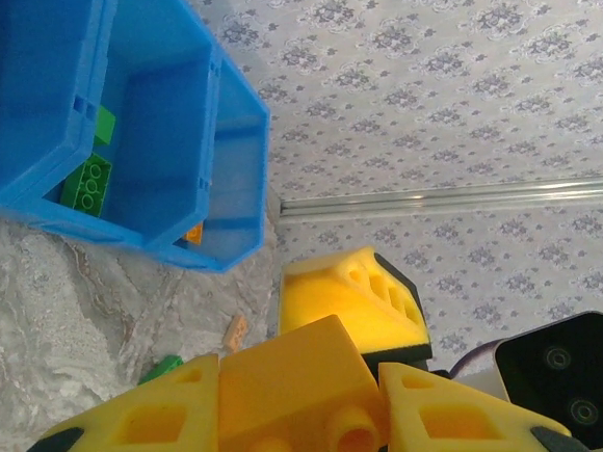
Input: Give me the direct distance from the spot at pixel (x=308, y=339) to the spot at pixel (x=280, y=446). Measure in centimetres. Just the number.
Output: 2.3
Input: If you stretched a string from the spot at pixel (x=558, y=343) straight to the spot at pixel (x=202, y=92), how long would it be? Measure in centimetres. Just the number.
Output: 38.8
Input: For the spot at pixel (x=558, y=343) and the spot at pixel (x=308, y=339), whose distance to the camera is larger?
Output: spot at pixel (x=558, y=343)
